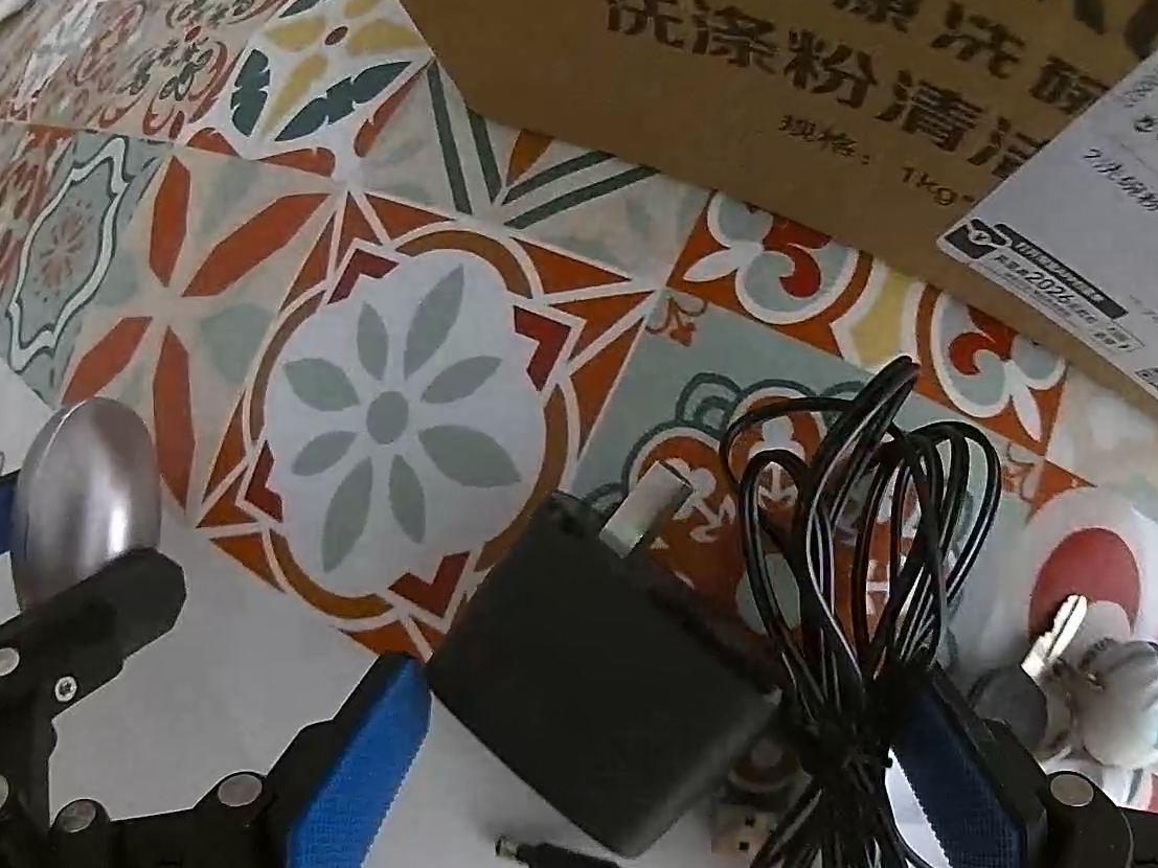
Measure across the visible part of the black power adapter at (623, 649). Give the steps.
Actual size ≈ 5.1 cm
Edge pixels: (509, 548), (742, 754)
Apparent size = √((742 - 509)² + (754 - 548)²) = 311 px
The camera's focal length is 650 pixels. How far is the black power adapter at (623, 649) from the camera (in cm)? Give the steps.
Distance from the camera = focal length · actual size / apparent size = 650 · 5.1 / 311 = 10.7 cm
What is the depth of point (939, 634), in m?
0.10
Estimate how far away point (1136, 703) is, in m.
0.09
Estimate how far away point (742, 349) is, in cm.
12.9
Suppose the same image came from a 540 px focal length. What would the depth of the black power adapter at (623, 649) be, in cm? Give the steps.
Distance from the camera = focal length · actual size / apparent size = 540 · 5.1 / 311 = 8.9 cm
